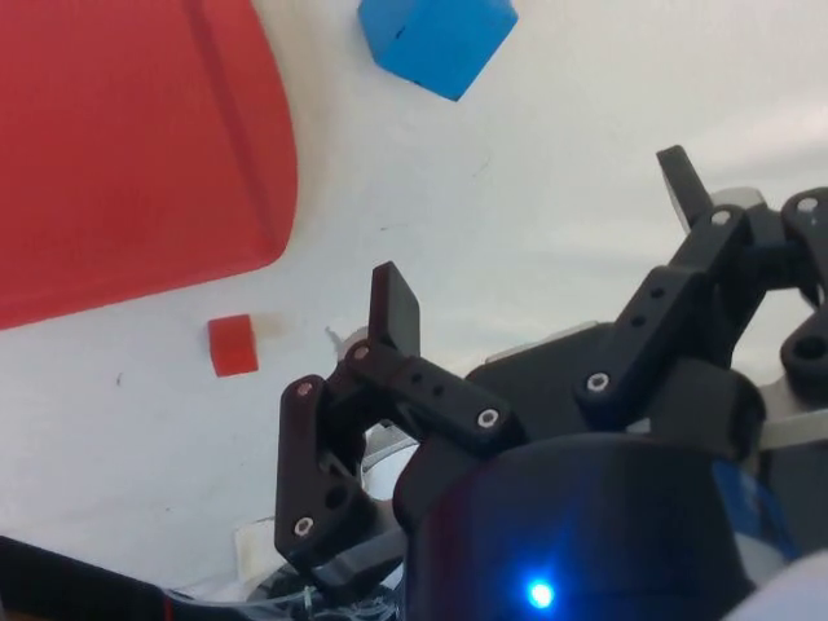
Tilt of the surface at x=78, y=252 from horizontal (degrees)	1 degree
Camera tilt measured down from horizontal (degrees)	38 degrees
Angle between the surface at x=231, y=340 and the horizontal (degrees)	73 degrees
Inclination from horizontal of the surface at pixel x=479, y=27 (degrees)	1 degree
